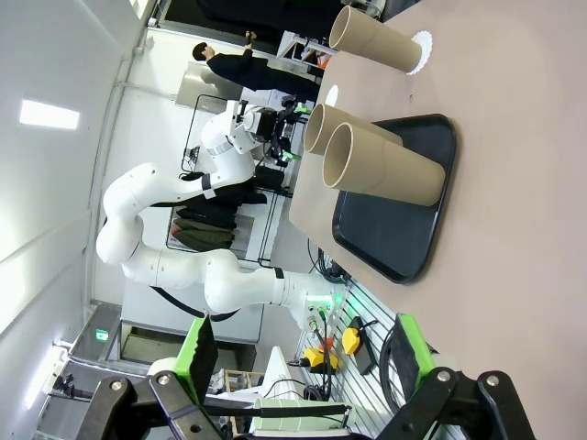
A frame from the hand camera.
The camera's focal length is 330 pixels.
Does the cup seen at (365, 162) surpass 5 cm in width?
Yes

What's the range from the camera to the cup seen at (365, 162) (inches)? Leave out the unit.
15.0

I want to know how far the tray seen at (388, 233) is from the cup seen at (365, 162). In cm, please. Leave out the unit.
20.6

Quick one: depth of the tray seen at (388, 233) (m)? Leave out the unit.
0.553

